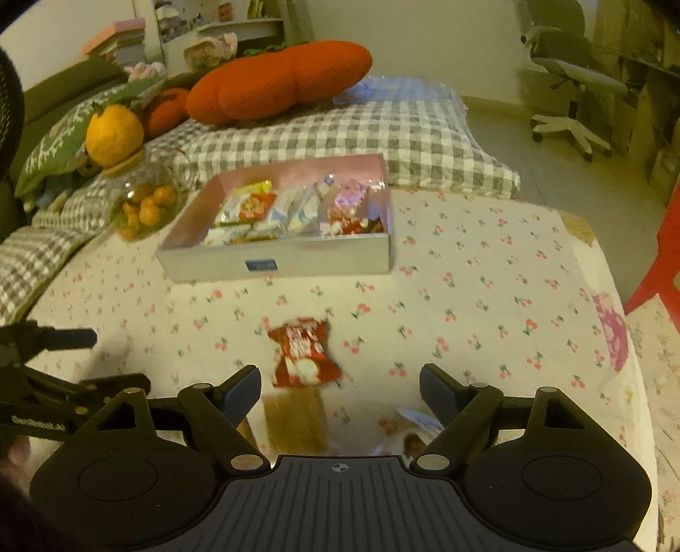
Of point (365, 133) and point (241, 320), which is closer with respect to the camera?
point (241, 320)

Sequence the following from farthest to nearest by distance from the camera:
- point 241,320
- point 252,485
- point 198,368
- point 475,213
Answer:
1. point 475,213
2. point 241,320
3. point 198,368
4. point 252,485

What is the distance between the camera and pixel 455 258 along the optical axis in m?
0.308

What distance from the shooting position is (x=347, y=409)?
0.698 ft

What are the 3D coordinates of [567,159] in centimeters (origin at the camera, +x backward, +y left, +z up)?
(-122.1, -116.9, 69.3)

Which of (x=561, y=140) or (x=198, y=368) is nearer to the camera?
(x=198, y=368)

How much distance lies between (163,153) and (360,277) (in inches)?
22.52

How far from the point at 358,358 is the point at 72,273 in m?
0.479

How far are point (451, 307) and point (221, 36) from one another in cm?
102.7

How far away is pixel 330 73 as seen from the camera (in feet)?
1.394

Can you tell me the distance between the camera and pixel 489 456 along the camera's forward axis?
0.055 metres

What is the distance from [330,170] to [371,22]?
1.980 m

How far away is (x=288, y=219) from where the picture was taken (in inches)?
13.99

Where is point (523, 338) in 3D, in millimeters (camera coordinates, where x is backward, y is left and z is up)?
(-232, -153, -38)

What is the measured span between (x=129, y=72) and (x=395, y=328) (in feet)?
4.232

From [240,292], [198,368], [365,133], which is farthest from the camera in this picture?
[365,133]

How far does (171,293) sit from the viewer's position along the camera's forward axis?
325 millimetres

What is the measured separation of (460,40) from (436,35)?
0.163 meters

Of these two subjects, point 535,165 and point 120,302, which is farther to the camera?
point 535,165

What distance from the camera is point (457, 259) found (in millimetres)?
306

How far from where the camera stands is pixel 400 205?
383mm

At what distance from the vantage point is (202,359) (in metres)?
0.255

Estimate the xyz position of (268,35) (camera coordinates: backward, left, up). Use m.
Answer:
(-1.391, 0.432, 1.536)
